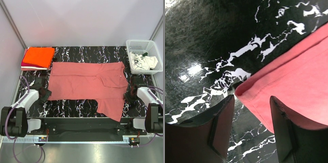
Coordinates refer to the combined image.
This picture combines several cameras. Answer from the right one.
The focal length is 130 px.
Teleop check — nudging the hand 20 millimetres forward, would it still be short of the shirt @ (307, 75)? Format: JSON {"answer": true}
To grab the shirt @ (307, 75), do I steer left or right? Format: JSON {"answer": "right"}
